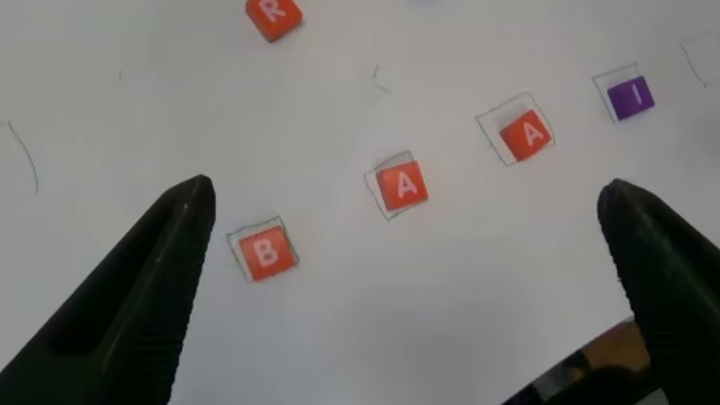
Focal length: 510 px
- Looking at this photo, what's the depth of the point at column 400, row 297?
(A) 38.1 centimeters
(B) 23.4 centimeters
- (A) 38.1 centimeters
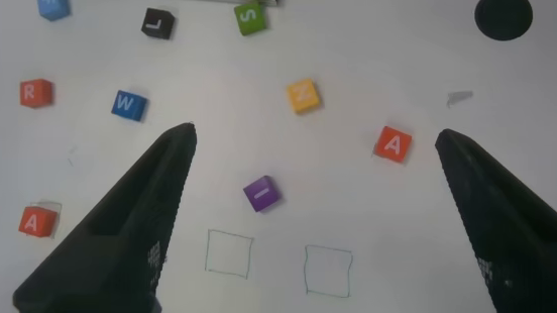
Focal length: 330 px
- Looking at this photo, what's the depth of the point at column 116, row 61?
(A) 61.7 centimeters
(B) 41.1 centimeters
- (B) 41.1 centimeters
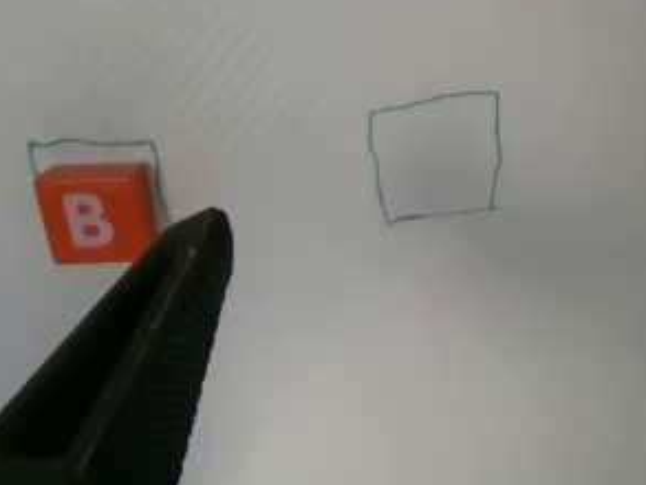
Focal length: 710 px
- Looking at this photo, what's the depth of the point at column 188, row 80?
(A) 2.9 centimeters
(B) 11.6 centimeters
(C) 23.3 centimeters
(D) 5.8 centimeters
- (C) 23.3 centimeters
